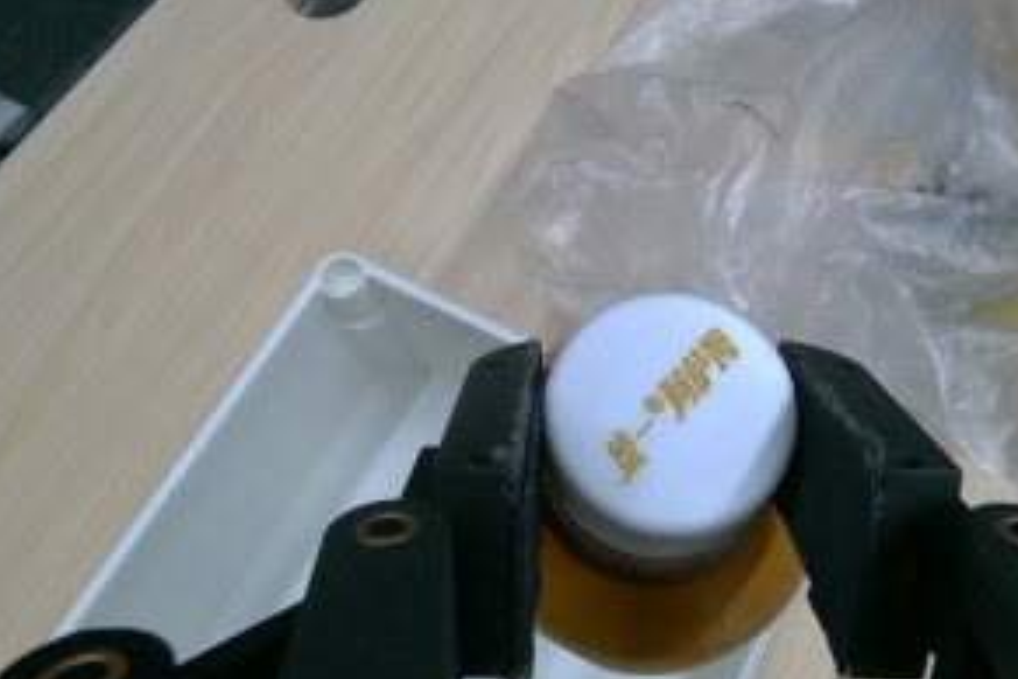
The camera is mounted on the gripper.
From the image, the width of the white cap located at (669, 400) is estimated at 1.2 in.
